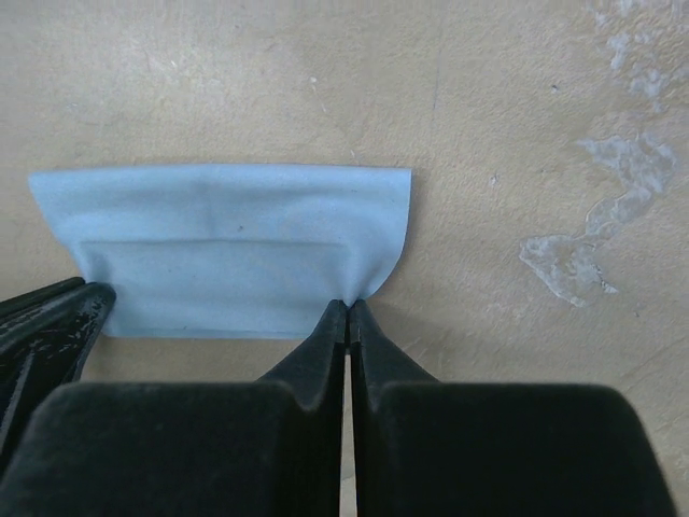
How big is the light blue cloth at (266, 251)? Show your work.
Real size ≈ 12.7 cm
Opposite edges: (70, 251), (401, 251)
Size in pixels = 401 - 70 = 331 px
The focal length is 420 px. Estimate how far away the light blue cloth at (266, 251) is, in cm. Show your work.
Depth = focal length · real size / size in pixels = 420 · 12.7 / 331 = 16.1 cm
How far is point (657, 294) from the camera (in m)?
0.147
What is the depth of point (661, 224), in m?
0.139
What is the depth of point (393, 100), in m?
0.135
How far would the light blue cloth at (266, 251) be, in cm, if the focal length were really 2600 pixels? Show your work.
Depth = focal length · real size / size in pixels = 2600 · 12.7 / 331 = 99.8 cm
